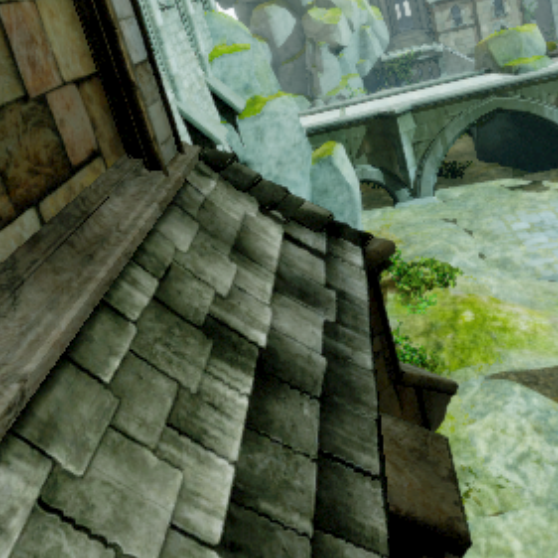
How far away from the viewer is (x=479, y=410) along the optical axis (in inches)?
650

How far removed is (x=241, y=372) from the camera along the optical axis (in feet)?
11.3

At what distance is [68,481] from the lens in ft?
7.85

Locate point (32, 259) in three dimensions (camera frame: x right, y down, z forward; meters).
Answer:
(-1.13, -0.12, 3.05)

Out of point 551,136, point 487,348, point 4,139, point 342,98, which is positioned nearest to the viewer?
point 4,139

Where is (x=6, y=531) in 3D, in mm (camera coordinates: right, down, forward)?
(-800, 714, 2129)

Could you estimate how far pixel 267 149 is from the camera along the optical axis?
1793 centimetres

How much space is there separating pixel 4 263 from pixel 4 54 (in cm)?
106

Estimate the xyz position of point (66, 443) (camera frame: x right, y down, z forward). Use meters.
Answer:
(-0.75, 0.55, 2.47)

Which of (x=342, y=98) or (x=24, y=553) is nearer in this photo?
(x=24, y=553)

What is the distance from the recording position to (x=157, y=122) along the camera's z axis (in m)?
4.59

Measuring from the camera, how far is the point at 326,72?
5512cm

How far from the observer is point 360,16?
186 ft

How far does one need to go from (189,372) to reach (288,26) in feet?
195

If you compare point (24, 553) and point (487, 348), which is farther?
point (487, 348)

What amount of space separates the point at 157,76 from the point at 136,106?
0.54 metres

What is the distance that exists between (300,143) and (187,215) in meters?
15.0

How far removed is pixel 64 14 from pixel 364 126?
26.7 meters

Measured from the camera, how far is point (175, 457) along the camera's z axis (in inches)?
110

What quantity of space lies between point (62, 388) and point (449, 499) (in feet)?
6.88

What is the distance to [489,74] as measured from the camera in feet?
99.8

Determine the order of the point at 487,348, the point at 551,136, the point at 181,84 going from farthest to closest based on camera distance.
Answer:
1. the point at 551,136
2. the point at 487,348
3. the point at 181,84

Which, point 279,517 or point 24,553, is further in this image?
point 279,517
